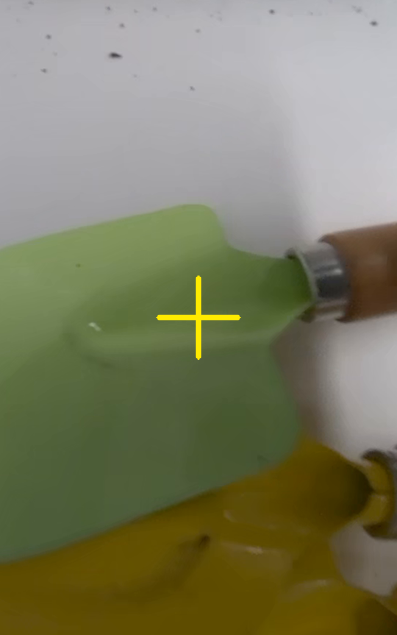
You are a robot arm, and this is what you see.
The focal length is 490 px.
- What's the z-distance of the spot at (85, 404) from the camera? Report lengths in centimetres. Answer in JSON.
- {"value_cm": 10}
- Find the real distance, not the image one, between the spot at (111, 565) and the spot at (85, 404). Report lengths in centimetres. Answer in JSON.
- {"value_cm": 3}
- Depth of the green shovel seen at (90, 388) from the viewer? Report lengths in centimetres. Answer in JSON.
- {"value_cm": 11}
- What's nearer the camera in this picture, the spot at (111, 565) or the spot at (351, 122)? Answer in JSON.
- {"value": "spot at (111, 565)"}
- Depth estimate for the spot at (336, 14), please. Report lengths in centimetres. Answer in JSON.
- {"value_cm": 14}
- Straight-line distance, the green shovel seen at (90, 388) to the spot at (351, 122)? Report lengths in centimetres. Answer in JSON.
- {"value_cm": 10}
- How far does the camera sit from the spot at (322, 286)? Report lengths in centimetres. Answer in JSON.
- {"value_cm": 11}
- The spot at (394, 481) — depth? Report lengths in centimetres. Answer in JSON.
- {"value_cm": 10}
